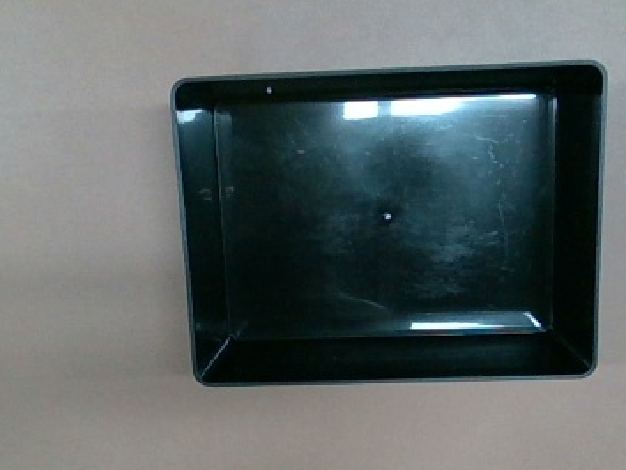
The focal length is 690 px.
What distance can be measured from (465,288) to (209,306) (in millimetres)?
233

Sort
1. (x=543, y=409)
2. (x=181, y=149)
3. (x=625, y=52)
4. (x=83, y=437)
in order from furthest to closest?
(x=83, y=437) → (x=543, y=409) → (x=625, y=52) → (x=181, y=149)

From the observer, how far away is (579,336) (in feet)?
1.81

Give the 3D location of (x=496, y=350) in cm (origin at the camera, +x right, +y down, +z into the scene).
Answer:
(16.1, 10.2, 58.9)

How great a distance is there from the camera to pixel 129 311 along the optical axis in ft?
2.15

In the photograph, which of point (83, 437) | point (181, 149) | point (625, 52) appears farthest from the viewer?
point (83, 437)

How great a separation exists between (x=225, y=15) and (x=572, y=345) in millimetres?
413

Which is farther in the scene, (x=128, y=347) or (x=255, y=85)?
(x=128, y=347)

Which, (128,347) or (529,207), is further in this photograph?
(128,347)

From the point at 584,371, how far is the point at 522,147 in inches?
8.06

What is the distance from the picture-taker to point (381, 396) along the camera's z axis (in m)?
0.64

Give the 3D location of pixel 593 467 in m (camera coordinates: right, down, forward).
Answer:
(0.270, 0.224, 0.633)

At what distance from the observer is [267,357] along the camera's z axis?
0.61 m

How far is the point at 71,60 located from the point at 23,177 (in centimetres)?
11.6

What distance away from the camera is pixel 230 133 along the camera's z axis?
62.6cm

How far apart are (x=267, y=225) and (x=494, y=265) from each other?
0.21 m

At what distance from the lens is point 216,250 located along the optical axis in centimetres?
62.1

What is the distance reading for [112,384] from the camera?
2.185ft

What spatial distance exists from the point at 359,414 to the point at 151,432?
0.21 metres

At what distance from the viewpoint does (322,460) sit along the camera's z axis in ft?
2.15

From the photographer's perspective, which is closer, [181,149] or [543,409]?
[181,149]

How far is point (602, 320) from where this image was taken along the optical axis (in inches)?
24.31

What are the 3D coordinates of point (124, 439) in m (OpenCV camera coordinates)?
(-0.187, 0.203, 0.672)
